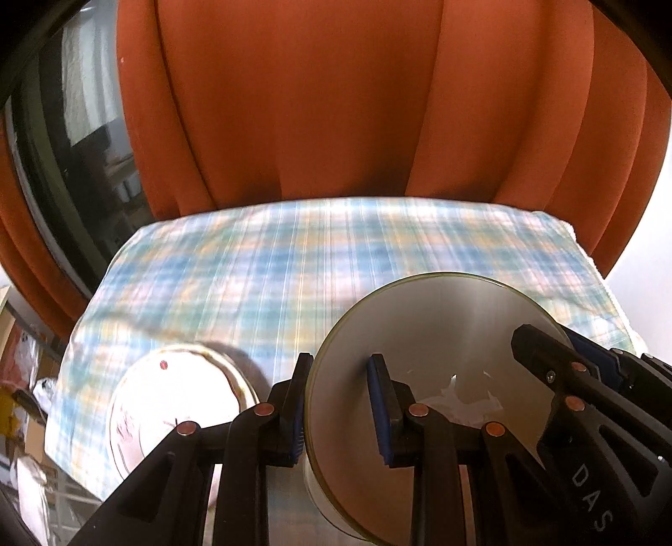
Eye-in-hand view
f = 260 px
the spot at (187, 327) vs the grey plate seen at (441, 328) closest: the grey plate seen at (441, 328)
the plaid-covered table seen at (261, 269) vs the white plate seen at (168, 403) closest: the white plate
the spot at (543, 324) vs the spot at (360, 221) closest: the spot at (543, 324)
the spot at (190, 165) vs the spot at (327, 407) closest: the spot at (327, 407)
